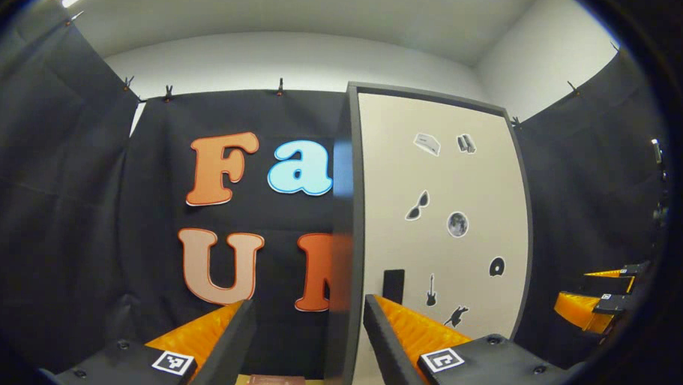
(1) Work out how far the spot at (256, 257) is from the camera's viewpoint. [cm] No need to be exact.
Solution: 75 cm
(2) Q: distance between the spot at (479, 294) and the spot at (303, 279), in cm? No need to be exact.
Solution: 55 cm
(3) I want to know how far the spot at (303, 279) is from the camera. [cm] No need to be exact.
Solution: 74 cm
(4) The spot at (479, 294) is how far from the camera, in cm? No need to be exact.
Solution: 40 cm
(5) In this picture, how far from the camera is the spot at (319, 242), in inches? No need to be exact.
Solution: 30 in
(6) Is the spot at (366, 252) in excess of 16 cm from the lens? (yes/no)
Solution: yes
